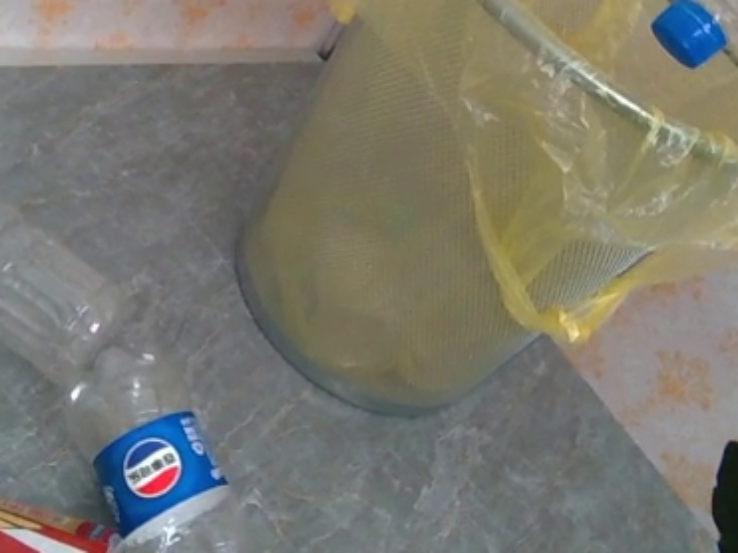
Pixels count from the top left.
Q1. Which image half, right or left, should the arm drop a lid in so it shares a side with the part of the bin at pixel column 506, row 162? Format: JSON
A1. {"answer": "right"}

Q2. Which side of the image has the bin at pixel column 506, row 162 in it, right or left? Format: JSON
A2. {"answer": "right"}

